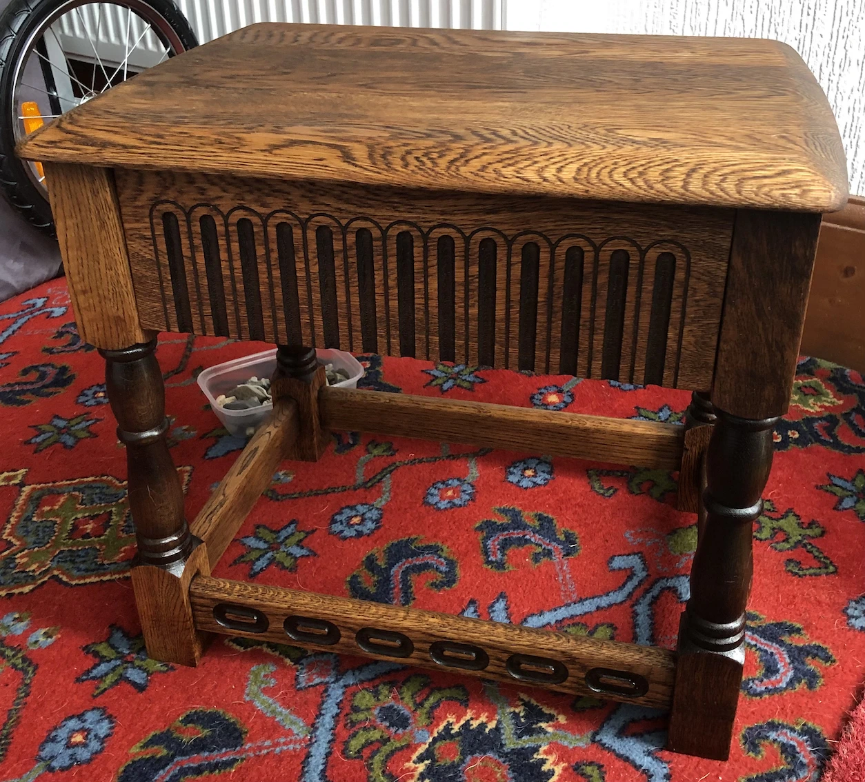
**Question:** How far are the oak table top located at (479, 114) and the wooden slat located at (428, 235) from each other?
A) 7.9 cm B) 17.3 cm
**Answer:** A)

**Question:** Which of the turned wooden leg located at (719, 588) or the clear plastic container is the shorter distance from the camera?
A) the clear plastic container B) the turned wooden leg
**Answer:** B)

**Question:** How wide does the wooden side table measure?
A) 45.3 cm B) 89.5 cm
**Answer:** A)

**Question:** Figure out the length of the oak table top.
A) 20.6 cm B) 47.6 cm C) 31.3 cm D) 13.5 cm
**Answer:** B)

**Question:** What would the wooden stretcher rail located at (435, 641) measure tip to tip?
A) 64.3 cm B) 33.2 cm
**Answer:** B)

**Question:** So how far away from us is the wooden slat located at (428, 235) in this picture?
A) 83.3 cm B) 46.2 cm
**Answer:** A)

